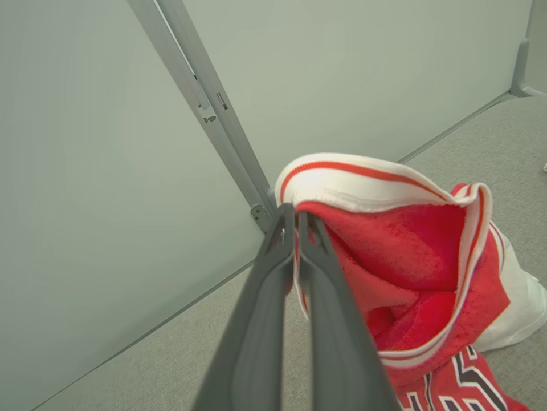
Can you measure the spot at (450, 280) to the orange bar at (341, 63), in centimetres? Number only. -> not found
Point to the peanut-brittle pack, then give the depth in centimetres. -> not in this picture
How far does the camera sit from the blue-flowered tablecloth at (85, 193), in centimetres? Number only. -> blue-flowered tablecloth not found
